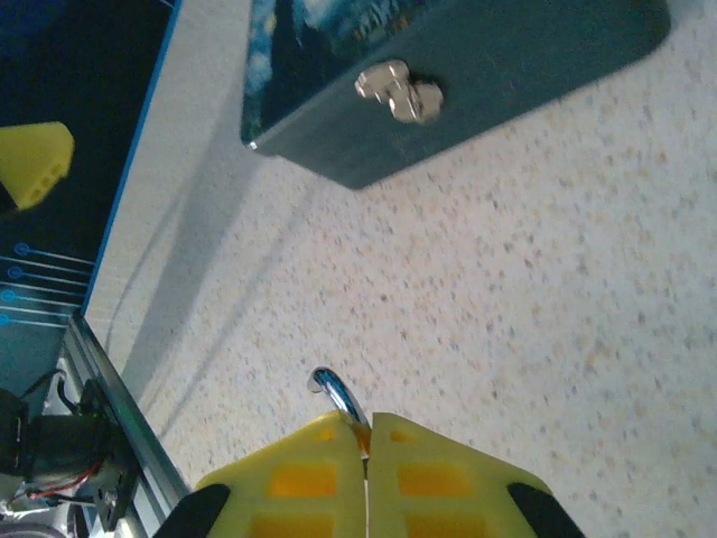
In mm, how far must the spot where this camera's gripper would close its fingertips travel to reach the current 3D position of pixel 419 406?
113

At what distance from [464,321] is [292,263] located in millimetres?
139

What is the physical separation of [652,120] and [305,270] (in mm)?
197

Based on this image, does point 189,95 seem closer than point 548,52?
No

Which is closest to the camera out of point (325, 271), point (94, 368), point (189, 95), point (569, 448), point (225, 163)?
point (569, 448)

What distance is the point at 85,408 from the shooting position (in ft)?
1.676

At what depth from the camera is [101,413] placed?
475mm

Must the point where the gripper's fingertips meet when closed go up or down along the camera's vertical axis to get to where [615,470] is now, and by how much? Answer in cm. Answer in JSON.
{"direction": "down", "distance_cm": 2.9}

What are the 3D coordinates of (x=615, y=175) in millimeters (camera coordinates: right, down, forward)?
(94, -36, 161)

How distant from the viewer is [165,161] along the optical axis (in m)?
0.531

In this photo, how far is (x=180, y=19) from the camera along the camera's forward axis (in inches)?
24.52

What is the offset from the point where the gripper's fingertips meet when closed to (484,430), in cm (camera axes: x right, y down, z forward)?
(4.9, 2.9, 8.3)

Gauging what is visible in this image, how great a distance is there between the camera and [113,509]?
1.297ft

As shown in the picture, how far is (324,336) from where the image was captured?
10.10 inches

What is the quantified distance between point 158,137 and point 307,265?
1.354 ft

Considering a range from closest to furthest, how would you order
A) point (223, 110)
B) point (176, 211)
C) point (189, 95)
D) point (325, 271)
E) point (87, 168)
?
point (325, 271), point (223, 110), point (176, 211), point (189, 95), point (87, 168)

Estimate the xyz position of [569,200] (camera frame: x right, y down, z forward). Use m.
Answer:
(0.082, -0.029, 0.171)

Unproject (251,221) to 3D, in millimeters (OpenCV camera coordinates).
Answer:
(-86, -41, 347)

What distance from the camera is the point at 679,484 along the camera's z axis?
12.9 cm

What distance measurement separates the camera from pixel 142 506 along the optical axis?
1.246 feet

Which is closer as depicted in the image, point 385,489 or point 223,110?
point 385,489

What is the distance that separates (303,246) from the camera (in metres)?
0.290

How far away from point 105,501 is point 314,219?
1.153ft

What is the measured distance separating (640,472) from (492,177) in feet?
0.413

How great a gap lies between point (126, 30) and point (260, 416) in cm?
67.4

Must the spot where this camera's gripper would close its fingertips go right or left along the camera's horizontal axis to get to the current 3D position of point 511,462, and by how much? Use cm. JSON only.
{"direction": "right", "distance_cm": 5.6}

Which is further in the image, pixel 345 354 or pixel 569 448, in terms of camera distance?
pixel 345 354
